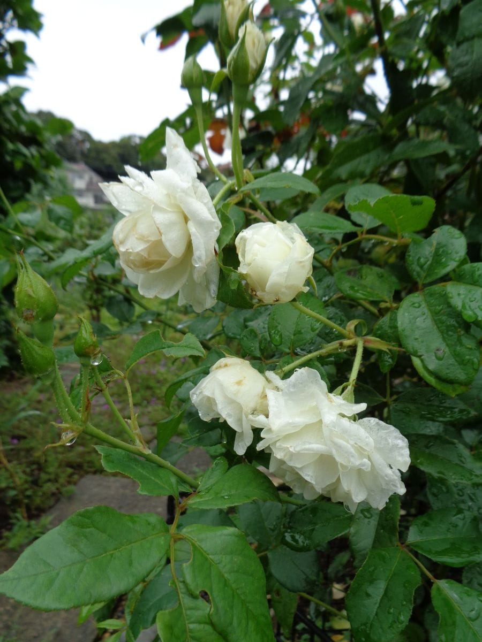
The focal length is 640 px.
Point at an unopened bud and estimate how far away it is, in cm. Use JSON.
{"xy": [33, 295], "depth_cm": 23.7}
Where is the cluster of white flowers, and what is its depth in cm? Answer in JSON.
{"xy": [306, 432], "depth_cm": 24.3}
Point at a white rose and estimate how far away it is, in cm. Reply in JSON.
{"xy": [168, 229], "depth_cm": 24.9}
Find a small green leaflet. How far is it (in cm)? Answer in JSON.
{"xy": [141, 472], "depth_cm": 25.1}
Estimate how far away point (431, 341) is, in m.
0.265
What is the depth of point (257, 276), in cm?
24.8
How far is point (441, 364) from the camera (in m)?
0.259
